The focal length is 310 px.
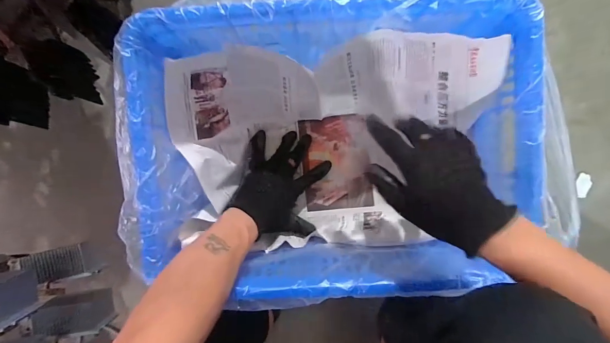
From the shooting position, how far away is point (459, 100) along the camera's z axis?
0.392 m

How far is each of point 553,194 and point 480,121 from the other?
0.129 m

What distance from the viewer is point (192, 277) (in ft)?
1.015

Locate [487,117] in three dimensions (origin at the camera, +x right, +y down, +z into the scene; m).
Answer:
(0.252, -0.074, 0.427)

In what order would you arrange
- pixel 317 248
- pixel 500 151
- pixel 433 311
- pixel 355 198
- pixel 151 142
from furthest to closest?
pixel 355 198, pixel 317 248, pixel 500 151, pixel 151 142, pixel 433 311

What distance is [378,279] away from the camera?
379mm

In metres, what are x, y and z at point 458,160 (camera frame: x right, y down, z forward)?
(0.159, -0.011, 0.321)

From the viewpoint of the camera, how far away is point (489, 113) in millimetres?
424

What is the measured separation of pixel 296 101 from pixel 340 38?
11.6 centimetres

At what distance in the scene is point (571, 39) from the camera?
24.70 inches

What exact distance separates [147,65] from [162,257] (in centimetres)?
24.0

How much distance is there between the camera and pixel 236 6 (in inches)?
13.88

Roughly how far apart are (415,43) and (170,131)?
34.1 cm

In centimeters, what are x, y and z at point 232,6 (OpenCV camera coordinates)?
(-8.3, -18.8, 35.3)

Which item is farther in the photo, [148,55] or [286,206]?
[286,206]

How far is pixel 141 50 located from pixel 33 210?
0.520 metres

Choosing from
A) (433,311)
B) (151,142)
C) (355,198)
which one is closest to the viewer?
(433,311)

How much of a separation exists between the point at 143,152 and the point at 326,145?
0.972ft

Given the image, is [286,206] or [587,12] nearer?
[286,206]

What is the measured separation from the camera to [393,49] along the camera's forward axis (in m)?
0.419

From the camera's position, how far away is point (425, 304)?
0.348m

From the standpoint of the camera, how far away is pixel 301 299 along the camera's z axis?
1.251ft

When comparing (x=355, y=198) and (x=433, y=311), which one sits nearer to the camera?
(x=433, y=311)
